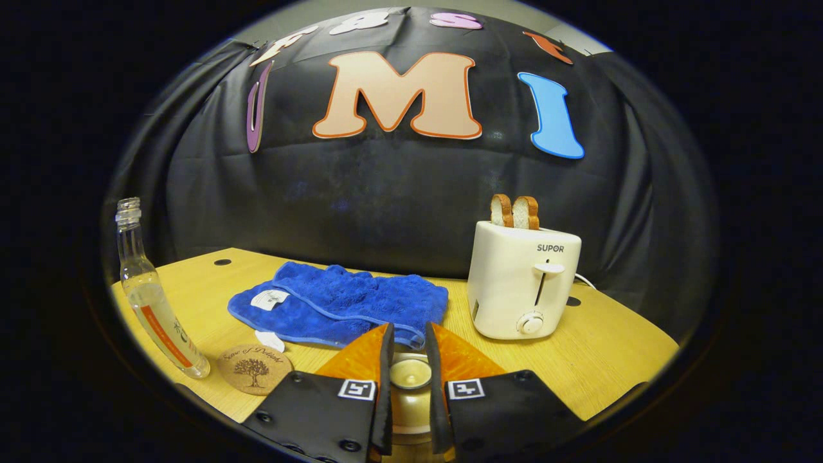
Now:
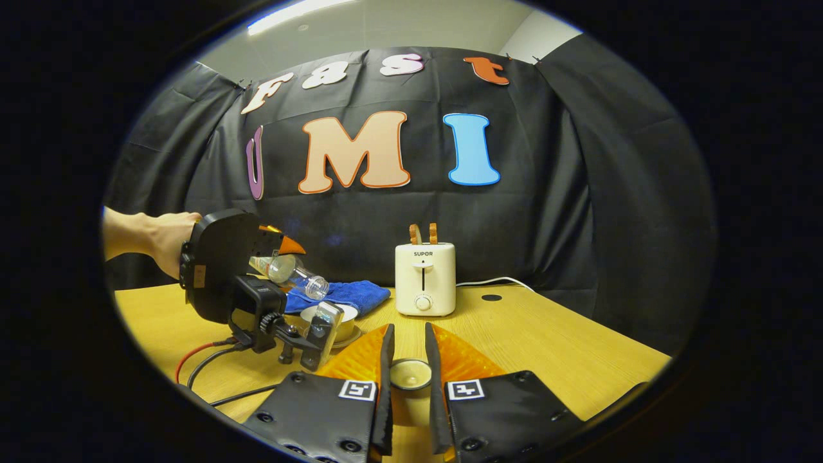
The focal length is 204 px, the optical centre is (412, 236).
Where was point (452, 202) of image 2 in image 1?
[533, 172]
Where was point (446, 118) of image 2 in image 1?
[521, 75]
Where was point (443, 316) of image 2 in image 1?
[543, 337]
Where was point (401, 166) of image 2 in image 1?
[470, 114]
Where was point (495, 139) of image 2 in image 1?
[575, 111]
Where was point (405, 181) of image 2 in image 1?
[475, 134]
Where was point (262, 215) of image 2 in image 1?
[258, 171]
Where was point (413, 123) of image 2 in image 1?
[482, 70]
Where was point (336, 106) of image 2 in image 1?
[376, 44]
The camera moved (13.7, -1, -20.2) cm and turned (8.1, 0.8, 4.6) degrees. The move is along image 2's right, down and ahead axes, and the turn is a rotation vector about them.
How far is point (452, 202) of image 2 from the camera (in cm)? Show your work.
Same point in image 1: (533, 172)
Lens distortion: too large to triangulate
Depth by eye ≈ 61.7 cm
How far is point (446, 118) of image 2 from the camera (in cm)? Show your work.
Same point in image 1: (521, 75)
Lens distortion: too large to triangulate
Depth by eye ≈ 60.0 cm
